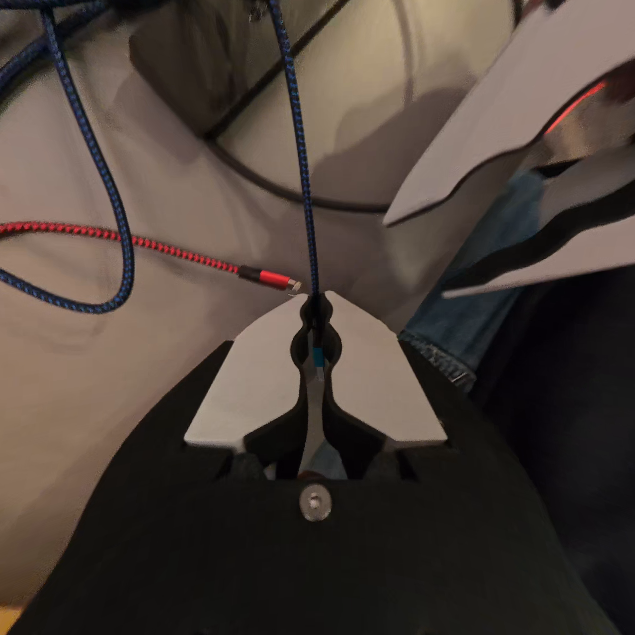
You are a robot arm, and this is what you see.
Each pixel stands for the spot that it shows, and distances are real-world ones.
distance from pixel (127, 356) to pixel (67, 202) is roughly 2.6in
Pixel (618, 461) sits 5.7in from the camera.
The camera sees pixel (179, 90) at a depth of 3.7in.
Of pixel (67, 202) and pixel (127, 356), the camera is farther from pixel (127, 356).
As the crow flies, pixel (308, 83) to pixel (6, 396) is 7.4in.
In camera coordinates, pixel (29, 19) has a depth of 3.4in.
Pixel (29, 19) lies at a distance from pixel (179, 90) of about 1.9in.
